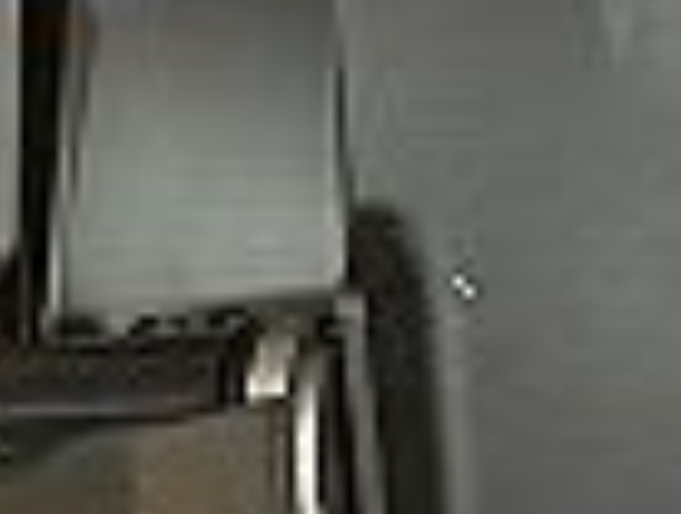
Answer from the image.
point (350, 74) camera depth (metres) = 0.436
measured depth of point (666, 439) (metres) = 0.382
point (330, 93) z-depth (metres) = 0.452
